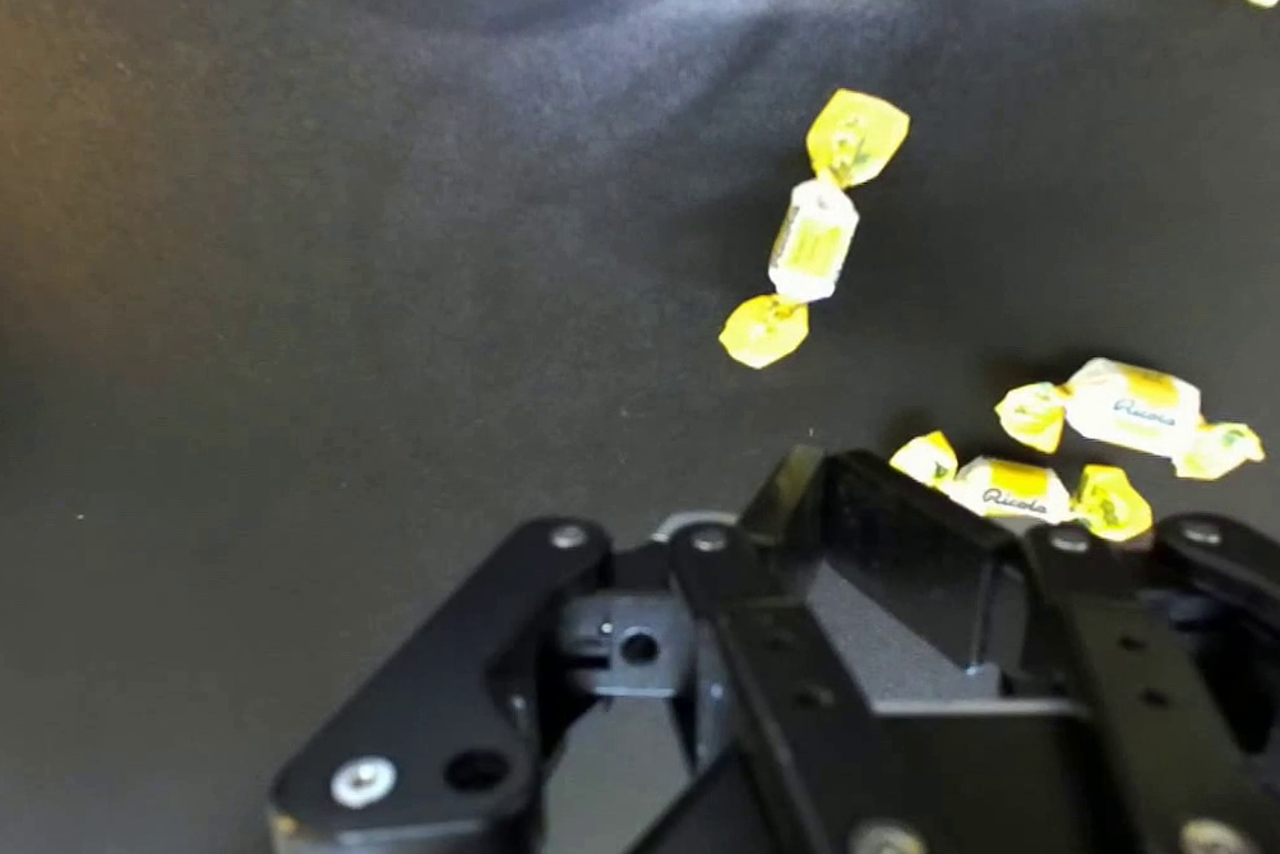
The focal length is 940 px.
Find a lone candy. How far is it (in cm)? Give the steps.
Pixel: (816, 240)
Endpoints: (750, 365), (873, 97)
Size in pixels = sqrt((873 - 750)**2 + (365 - 97)**2) = 295 px
True size ~ 6.3 cm
Distance from the camera = focal length * true size / size in pixels = 940 * 6.3 / 295 = 20.1 cm
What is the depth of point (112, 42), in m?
0.211
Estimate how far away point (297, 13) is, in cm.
20.4
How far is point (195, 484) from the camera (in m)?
0.250
